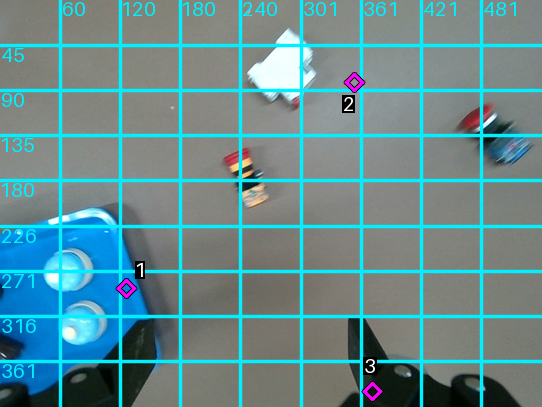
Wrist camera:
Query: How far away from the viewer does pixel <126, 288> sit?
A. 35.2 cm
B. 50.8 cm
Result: B
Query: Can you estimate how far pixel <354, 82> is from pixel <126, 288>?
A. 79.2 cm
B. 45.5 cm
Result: B
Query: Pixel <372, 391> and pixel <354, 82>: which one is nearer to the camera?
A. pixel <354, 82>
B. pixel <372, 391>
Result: B
